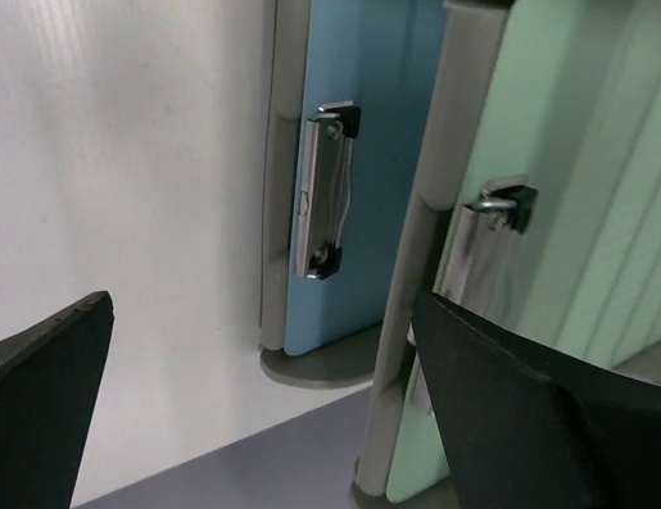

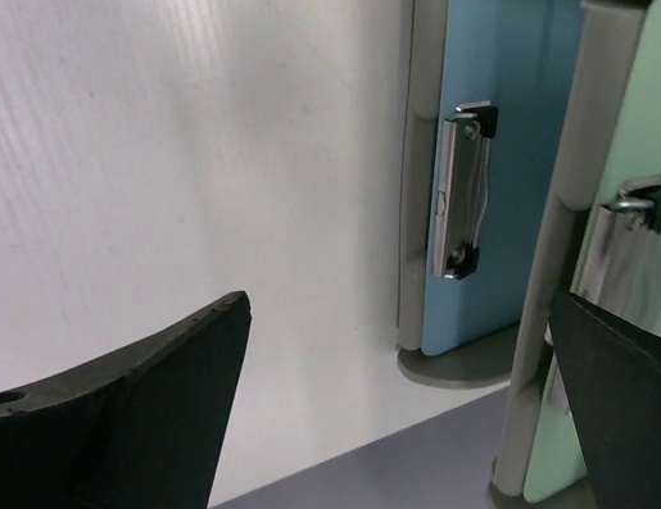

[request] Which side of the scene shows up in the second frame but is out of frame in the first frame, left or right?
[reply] left
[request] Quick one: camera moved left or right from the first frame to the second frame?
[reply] left
